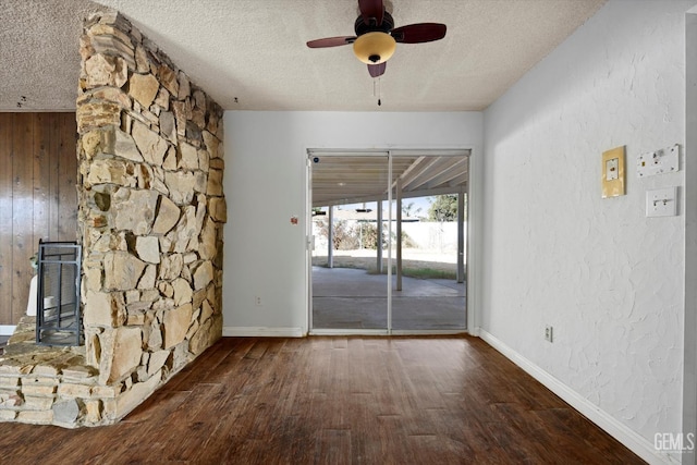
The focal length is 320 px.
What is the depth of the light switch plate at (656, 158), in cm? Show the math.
Opposite edges: (636, 164), (680, 157)
True span ≈ 23.1 cm
Apparent span = √((680 - 636)² + (164 - 157)²) = 45 px
Distance = focal length × true span / apparent span = 320 × 23.1 / 45 = 164.3 cm
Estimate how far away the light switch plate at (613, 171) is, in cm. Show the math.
Opposite edges: (613, 148), (613, 197)
True span ≈ 29.6 cm
Apparent span = 197 - 148 = 49 px
Distance = focal length × true span / apparent span = 320 × 29.6 / 49 = 193.3 cm
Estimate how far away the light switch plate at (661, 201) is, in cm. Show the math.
Opposite edges: (645, 201), (678, 201)
True span ≈ 16.5 cm
Apparent span = 678 - 645 = 33 px
Distance = focal length × true span / apparent span = 320 × 16.5 / 33 = 160.0 cm
